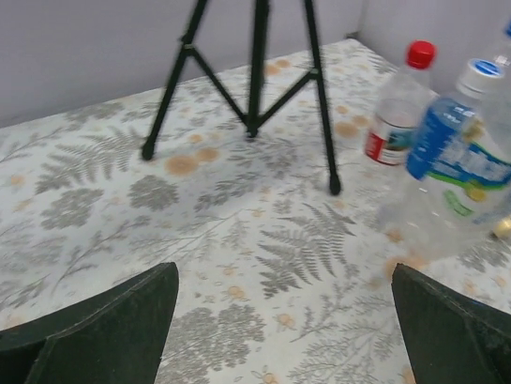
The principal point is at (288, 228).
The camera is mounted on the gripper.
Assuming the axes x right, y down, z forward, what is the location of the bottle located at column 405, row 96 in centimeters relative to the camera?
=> (13.8, -15.7, 43.5)
